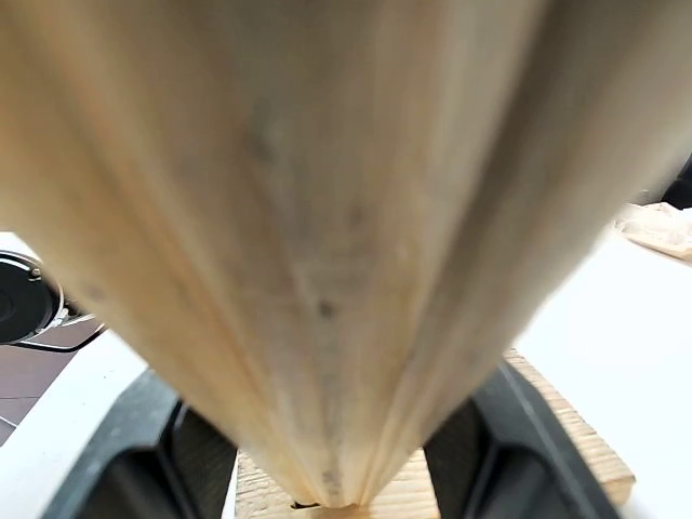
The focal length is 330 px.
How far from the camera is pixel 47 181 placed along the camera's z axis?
4.5 centimetres

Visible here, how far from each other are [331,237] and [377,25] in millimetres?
25

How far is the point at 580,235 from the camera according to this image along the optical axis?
0.145 feet

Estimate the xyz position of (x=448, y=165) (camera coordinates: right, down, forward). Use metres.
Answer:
(0.013, -0.014, 0.040)

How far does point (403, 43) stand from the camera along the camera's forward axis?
0.038 metres

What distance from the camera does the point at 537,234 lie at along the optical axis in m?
0.042

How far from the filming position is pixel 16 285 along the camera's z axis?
8.03 inches

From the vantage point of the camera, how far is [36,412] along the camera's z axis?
0.858 feet

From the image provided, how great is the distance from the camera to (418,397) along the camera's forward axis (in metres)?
0.052

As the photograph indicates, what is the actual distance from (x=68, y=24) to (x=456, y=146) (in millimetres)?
54

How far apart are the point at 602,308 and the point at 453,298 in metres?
0.447

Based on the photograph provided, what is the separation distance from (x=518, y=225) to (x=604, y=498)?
45 millimetres

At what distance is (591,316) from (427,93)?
17.08 inches

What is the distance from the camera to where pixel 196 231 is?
0.138ft

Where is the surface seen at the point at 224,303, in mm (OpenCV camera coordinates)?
(-15, 3, 45)

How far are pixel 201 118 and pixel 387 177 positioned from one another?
24 mm

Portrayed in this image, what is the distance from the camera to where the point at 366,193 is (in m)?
0.040

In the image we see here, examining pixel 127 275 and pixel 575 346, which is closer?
pixel 127 275

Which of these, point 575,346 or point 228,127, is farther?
point 575,346

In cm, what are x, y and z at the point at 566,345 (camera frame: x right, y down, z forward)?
(22.7, 6.7, 32.7)
